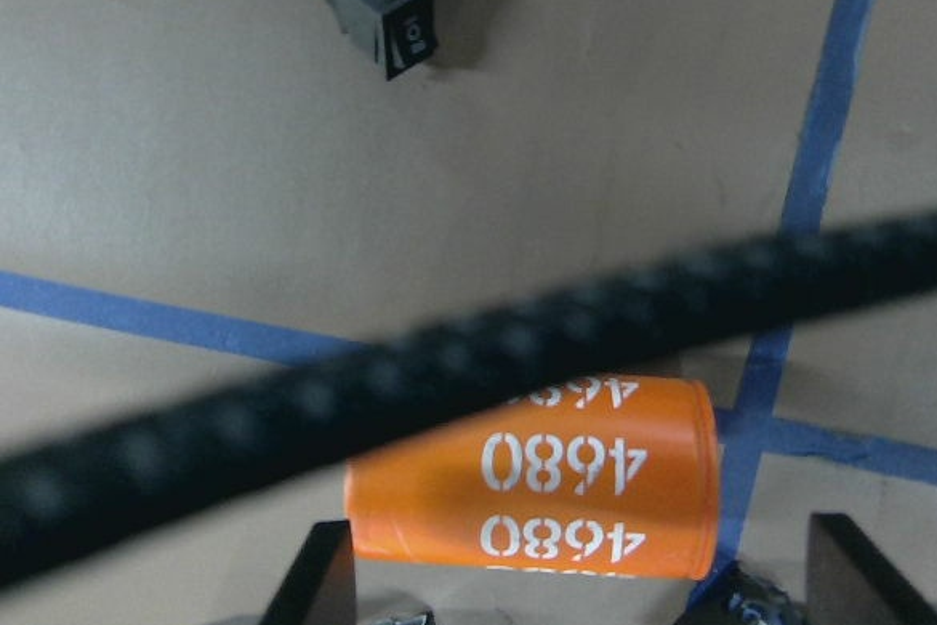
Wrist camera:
How far forward must the end effector still travel before its fingertips come level with the switch at [393, 16]? In inches, please. That'd be 0.7 inches.
Calculate the tool-frame translation, excluding approach, that aligns the gripper with the switch at [393, 16]. In inches, please. Slide 1.6 inches left and 4.4 inches up.
